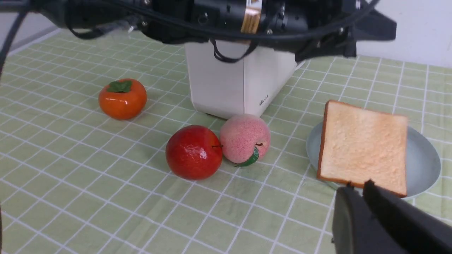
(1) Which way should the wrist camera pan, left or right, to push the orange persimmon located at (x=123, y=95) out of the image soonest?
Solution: right
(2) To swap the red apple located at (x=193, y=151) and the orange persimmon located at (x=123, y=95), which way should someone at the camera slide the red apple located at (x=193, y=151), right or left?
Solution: left
